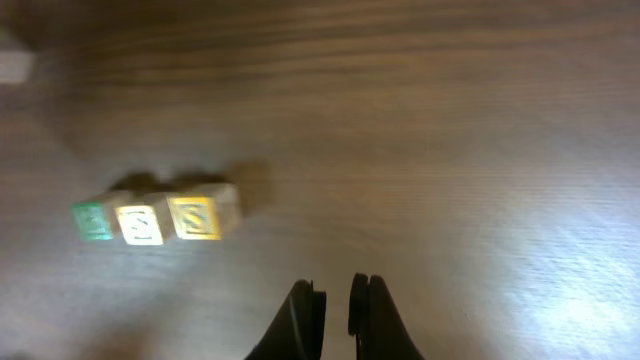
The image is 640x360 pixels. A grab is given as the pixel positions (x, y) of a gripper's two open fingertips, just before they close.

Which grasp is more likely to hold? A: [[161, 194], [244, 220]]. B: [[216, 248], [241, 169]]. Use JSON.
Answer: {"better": "B", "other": "blocked"}

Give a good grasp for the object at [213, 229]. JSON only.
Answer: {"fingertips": [[186, 160], [241, 251]]}

